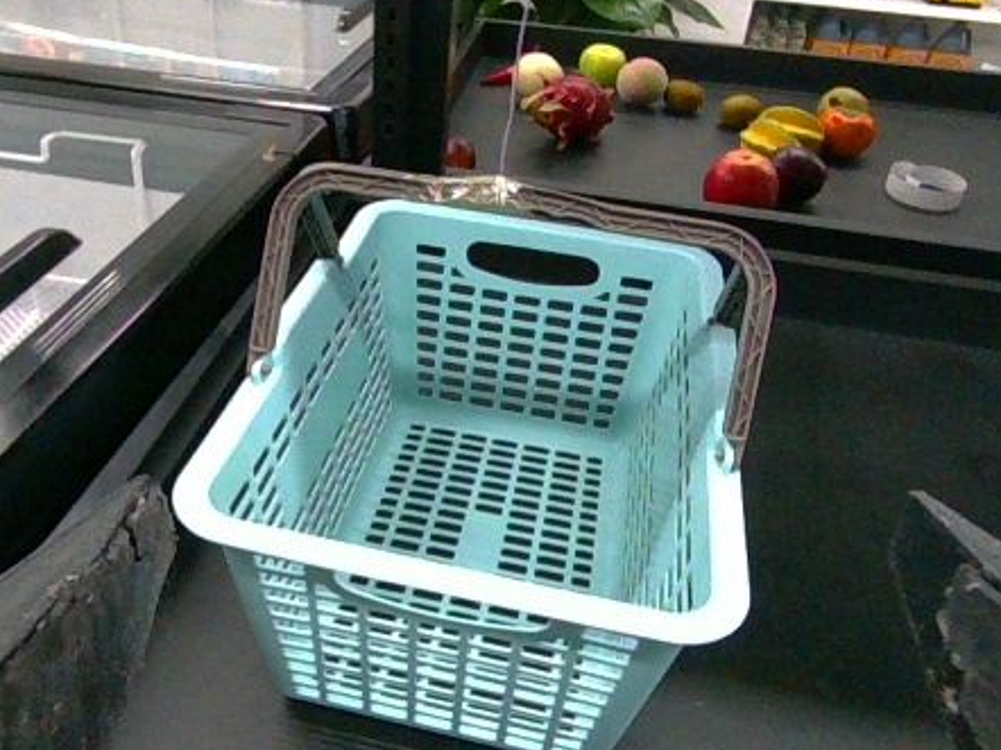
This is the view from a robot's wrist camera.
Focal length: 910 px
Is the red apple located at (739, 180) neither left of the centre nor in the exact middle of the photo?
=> yes
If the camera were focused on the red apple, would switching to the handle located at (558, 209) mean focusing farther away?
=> no
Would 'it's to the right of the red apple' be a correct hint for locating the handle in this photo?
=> no
